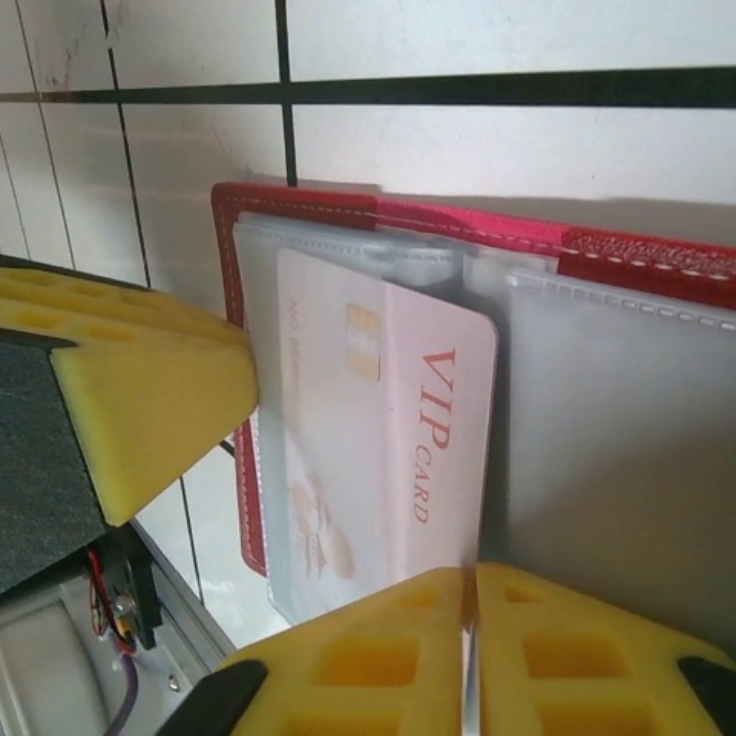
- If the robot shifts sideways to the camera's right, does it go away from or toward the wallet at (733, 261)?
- Toward
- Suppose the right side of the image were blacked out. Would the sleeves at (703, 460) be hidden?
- Yes
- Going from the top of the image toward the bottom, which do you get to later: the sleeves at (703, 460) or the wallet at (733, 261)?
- The sleeves
